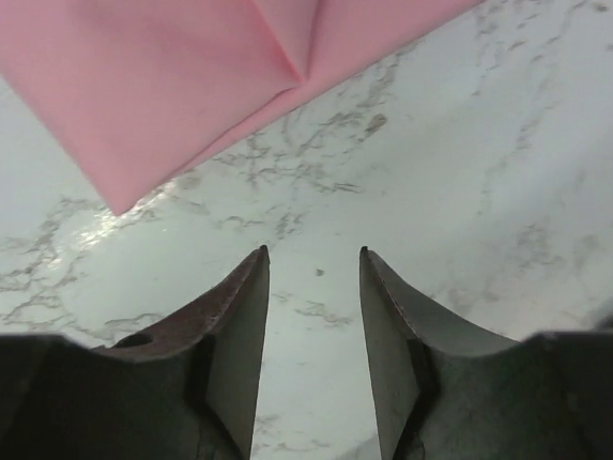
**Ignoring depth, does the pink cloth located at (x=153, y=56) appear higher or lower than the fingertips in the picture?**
higher

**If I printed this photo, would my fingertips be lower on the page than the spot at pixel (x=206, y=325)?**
no

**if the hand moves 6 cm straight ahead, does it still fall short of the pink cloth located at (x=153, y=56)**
yes

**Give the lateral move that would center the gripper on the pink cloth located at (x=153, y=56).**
left: 7.2 cm

